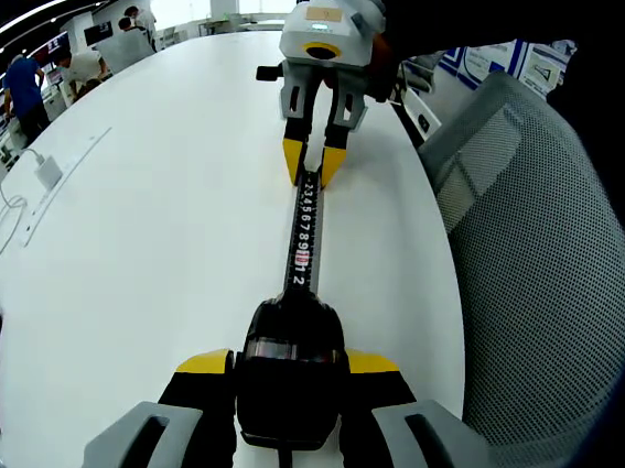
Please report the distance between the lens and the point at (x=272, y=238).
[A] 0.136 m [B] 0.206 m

B

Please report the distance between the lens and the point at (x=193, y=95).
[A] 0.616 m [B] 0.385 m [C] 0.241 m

B

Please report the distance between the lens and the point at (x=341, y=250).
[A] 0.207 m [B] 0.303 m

A

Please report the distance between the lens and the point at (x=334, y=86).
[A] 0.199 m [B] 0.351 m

A

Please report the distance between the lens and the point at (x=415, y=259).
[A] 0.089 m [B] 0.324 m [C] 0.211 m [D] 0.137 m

C

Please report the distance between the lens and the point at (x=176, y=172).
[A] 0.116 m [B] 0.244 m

B

